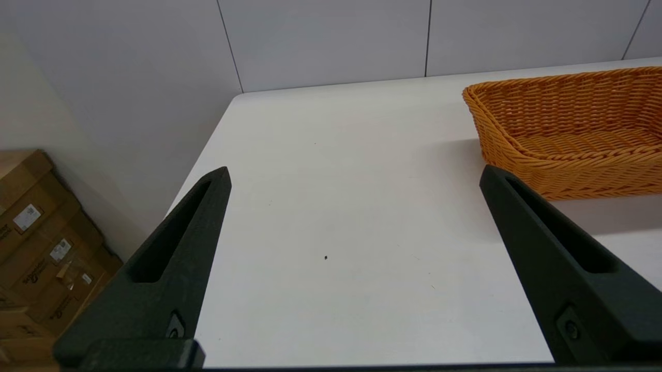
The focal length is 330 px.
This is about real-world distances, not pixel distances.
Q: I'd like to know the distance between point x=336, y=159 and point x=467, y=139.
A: 8.2 inches
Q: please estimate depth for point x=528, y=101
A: 18.4 inches
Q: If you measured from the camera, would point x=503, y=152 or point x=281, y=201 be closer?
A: point x=503, y=152
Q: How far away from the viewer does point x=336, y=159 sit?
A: 19.9 inches
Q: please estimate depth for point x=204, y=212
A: 3.7 inches
